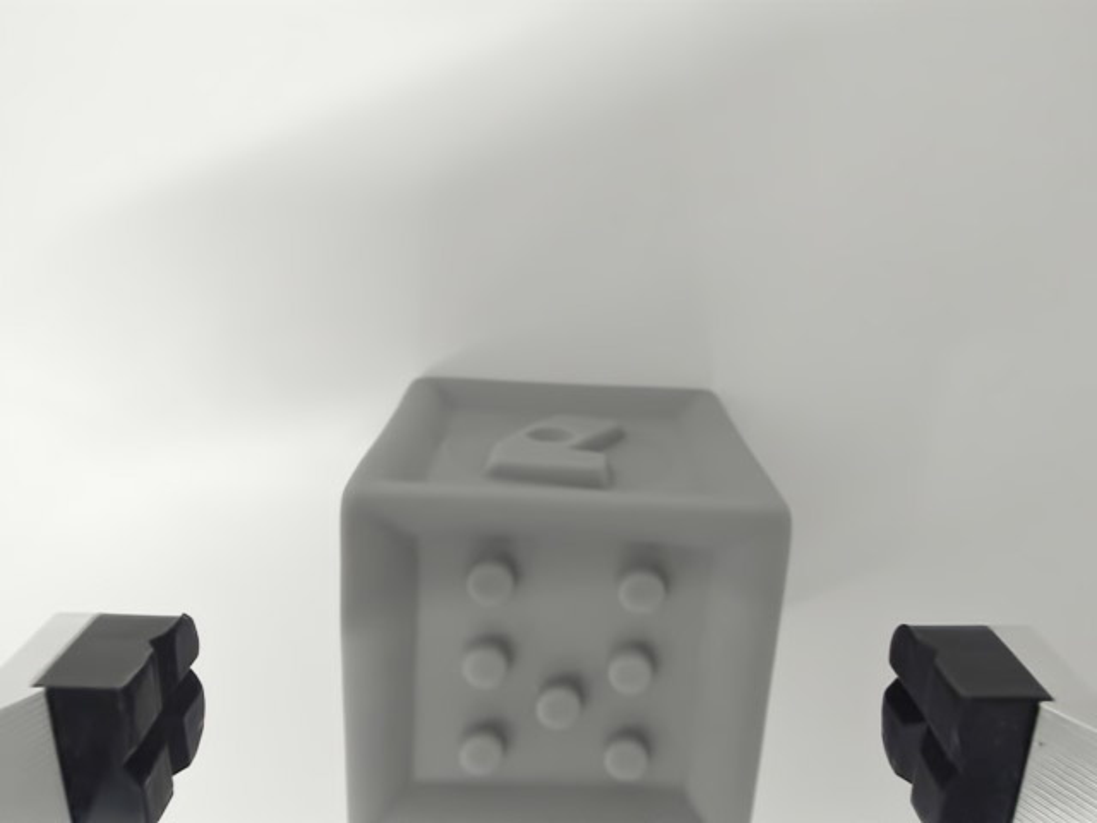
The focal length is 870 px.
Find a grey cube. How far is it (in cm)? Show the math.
Location: (568, 618)
Edges: (341, 598), (782, 598)
Span in the image = 782 - 341 = 441 px
Physical span ~ 5.6 cm
Depth = focal length * physical span / span in the image = 870 * 5.6 / 441 = 11.0 cm
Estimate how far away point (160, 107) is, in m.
0.142
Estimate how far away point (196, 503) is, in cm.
16.2
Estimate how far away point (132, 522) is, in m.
0.163
